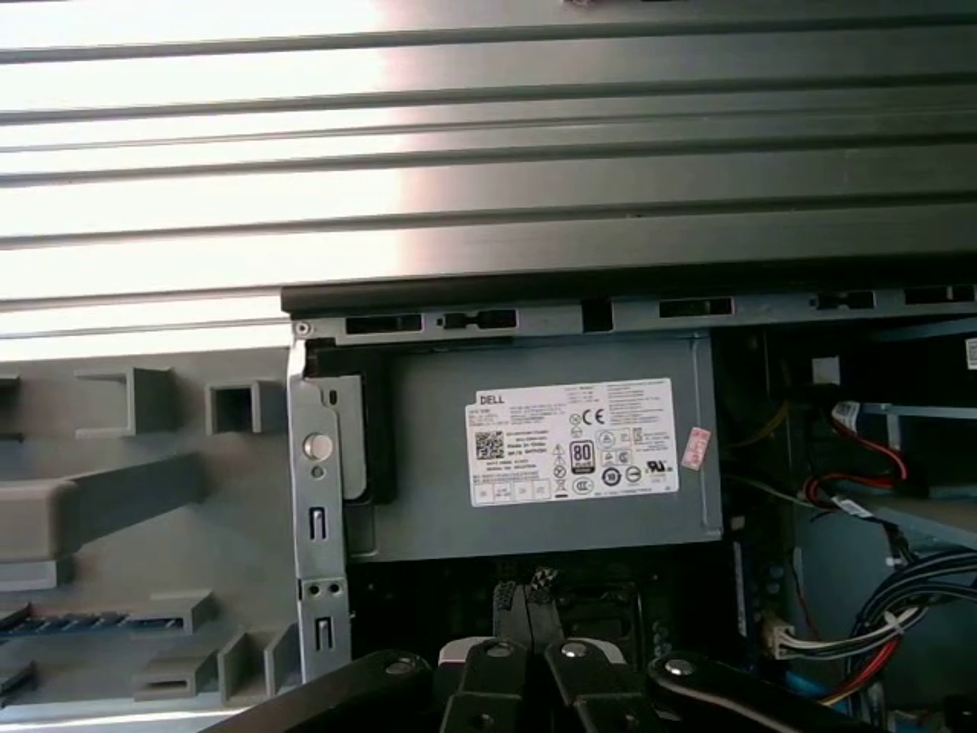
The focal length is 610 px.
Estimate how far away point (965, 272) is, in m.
0.218
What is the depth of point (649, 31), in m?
0.391
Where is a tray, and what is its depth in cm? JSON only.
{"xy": [139, 504], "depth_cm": 30.4}
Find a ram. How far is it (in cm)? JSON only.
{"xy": [69, 622], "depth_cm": 35.9}
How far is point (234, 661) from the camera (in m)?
0.341
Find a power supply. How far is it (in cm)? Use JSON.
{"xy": [536, 458], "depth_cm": 22.4}
